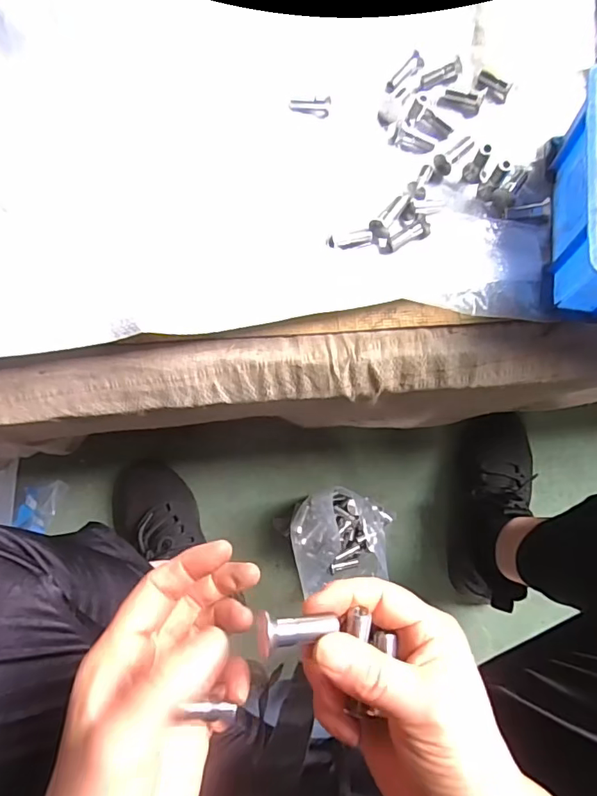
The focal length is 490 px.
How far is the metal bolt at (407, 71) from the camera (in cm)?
42.3
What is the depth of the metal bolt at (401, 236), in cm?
38.7
